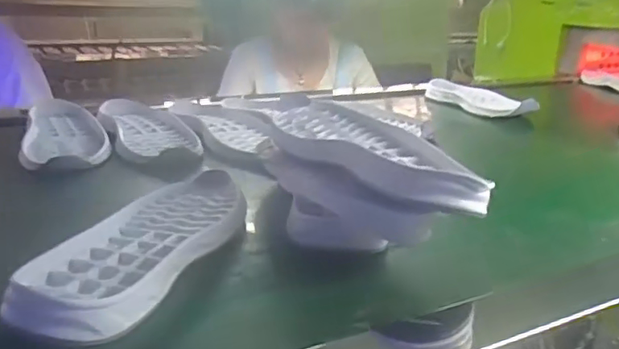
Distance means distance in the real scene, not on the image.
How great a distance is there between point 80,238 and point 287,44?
1.146 m

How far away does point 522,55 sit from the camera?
141.6cm

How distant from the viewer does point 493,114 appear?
868 mm

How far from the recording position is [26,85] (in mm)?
1181

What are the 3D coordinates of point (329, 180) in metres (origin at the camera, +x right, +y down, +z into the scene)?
(0.015, 0.005, 0.438)

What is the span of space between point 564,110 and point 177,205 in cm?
99.4

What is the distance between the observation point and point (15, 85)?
117.5 centimetres

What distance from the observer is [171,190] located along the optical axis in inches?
20.39

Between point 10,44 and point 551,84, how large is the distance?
1177 millimetres

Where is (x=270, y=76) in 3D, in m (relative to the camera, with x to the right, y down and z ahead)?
(-0.097, -0.243, 1.451)

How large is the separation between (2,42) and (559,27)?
1.207m

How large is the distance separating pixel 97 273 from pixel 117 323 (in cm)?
5.6

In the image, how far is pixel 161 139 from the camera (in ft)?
2.285

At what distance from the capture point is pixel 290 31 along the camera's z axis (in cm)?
150.3

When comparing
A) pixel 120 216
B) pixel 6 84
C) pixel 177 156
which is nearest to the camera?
pixel 120 216

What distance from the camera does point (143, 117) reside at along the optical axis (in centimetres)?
74.0

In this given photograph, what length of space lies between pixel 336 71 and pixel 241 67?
25.7 centimetres

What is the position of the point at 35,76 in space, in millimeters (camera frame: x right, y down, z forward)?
(-565, -202, 1193)

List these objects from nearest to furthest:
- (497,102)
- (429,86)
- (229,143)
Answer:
(229,143) → (497,102) → (429,86)

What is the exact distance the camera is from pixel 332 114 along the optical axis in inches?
21.97

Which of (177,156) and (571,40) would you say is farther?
(571,40)

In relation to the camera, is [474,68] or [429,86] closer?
[429,86]

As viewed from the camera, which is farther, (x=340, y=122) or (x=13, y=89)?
(x=13, y=89)
